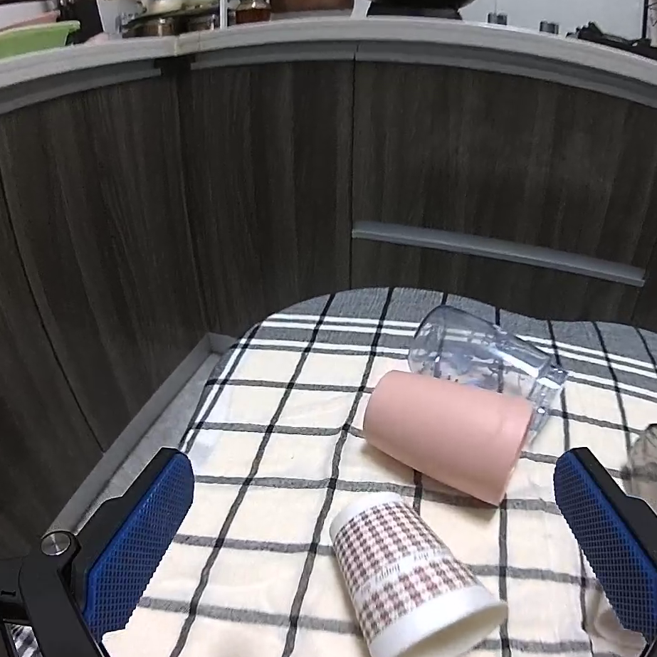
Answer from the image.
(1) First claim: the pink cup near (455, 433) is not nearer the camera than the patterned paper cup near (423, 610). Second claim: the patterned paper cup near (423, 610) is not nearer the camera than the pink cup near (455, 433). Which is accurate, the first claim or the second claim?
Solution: the first claim
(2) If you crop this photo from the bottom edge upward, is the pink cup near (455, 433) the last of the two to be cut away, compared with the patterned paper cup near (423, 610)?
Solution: yes
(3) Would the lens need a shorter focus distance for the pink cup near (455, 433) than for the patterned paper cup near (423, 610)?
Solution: no
